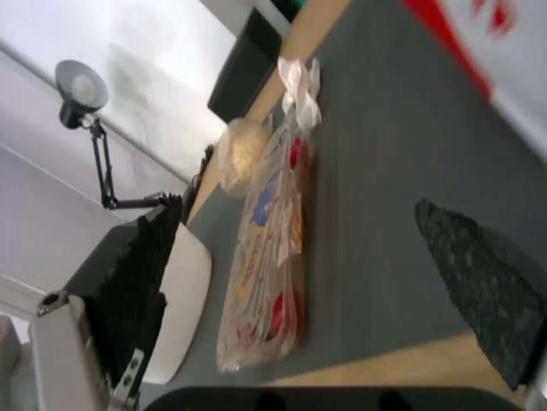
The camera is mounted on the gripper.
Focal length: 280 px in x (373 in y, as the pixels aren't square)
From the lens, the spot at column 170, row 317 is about 410 mm away.
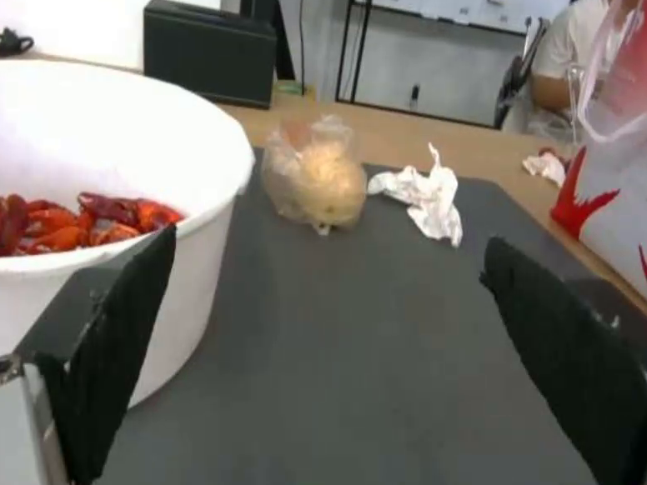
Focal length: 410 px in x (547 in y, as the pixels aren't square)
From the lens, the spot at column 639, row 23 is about 383 mm away.
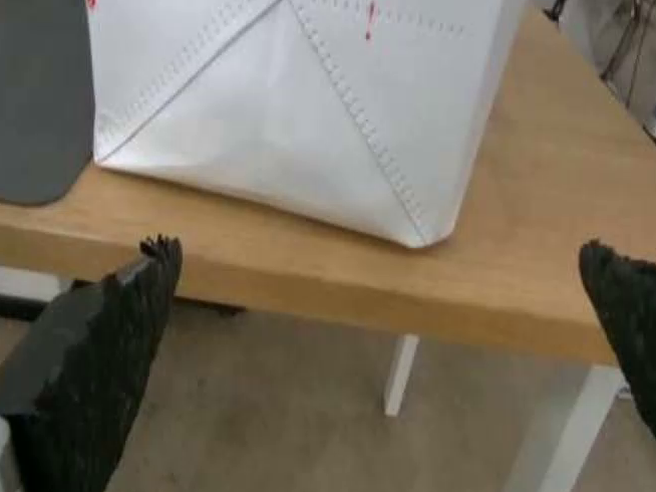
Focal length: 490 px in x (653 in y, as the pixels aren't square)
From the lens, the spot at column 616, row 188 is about 365 mm away.
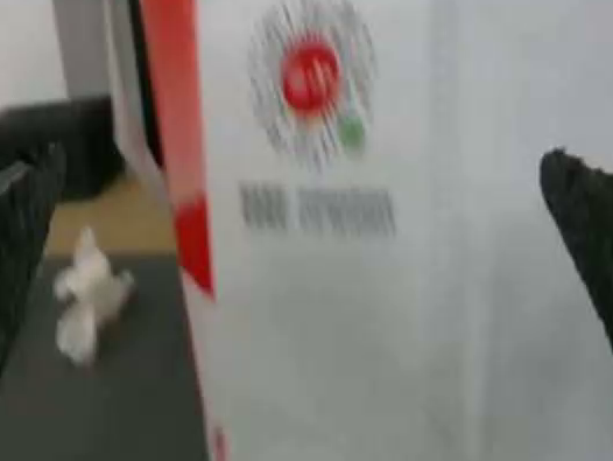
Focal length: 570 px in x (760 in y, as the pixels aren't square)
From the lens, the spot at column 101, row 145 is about 816 mm away.
